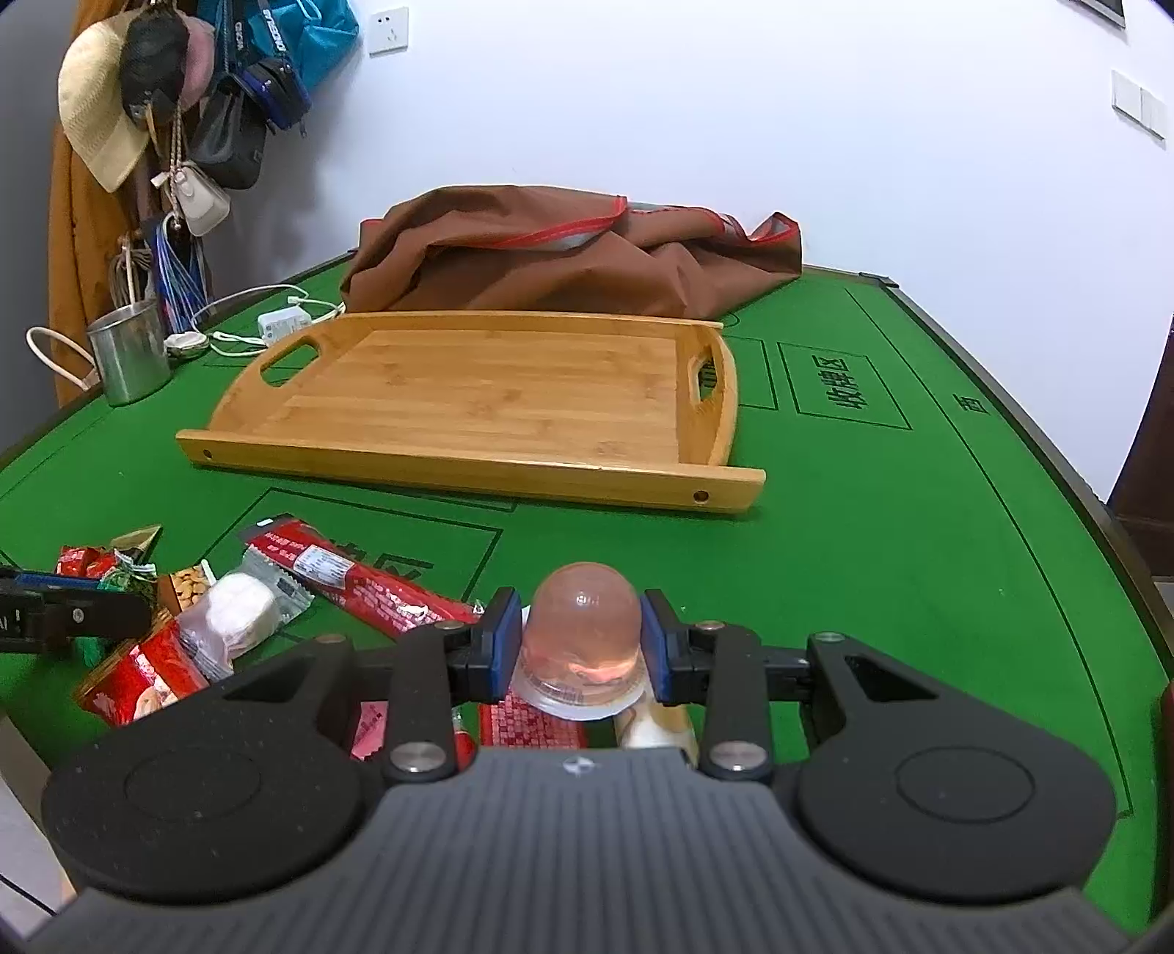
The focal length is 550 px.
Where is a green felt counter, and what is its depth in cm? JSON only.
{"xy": [881, 550], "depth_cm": 25.7}
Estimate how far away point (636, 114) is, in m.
0.769
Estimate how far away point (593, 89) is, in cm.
76.0
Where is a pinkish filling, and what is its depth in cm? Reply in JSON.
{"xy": [583, 630], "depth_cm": 13.2}
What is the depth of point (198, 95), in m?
0.594
